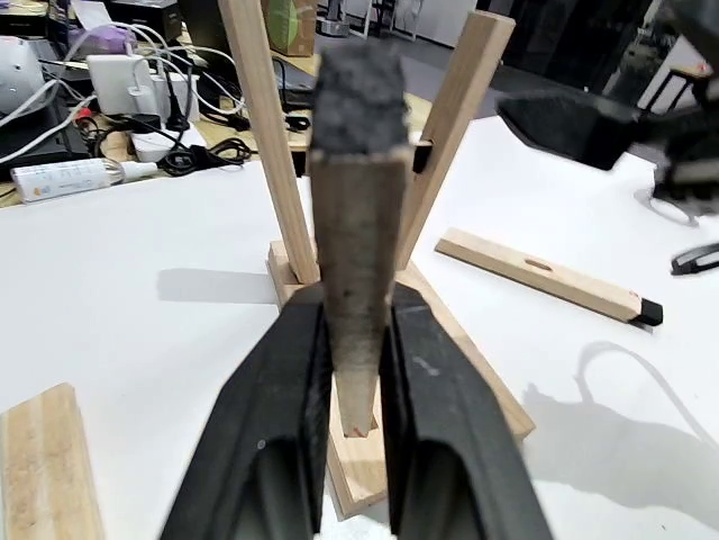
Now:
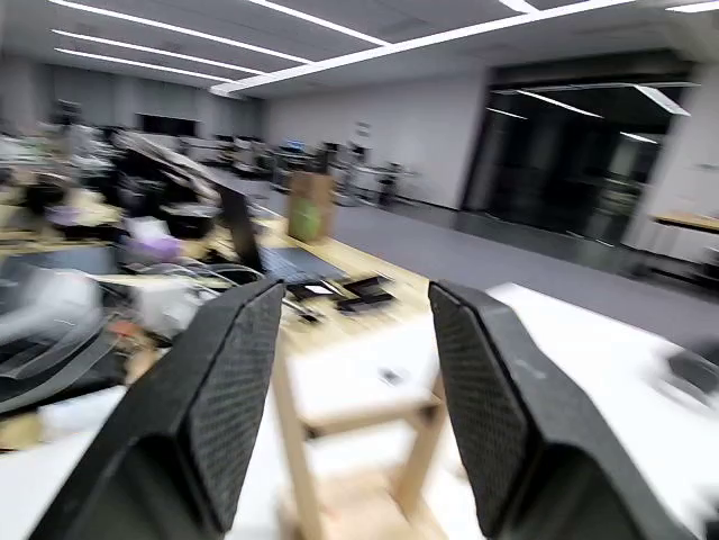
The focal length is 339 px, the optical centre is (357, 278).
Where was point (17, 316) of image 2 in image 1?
out of view
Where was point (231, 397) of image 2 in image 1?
on the gripper
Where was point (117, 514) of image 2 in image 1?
on the gripper
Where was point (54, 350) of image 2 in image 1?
[9, 121]
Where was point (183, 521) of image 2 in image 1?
on the gripper
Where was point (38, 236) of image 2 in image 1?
out of view
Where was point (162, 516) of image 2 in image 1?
on the gripper
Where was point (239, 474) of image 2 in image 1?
on the gripper
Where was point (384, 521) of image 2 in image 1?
hidden
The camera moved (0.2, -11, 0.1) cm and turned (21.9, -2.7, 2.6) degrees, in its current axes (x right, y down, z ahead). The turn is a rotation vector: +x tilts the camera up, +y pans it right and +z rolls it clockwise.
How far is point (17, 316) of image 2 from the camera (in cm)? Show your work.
Match in image 1: out of view, so can't triangulate
Depth ≈ 46.8 cm
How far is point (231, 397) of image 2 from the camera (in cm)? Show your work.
Match in image 1: it moves with the camera, so can't triangulate
Depth ≈ 6.6 cm
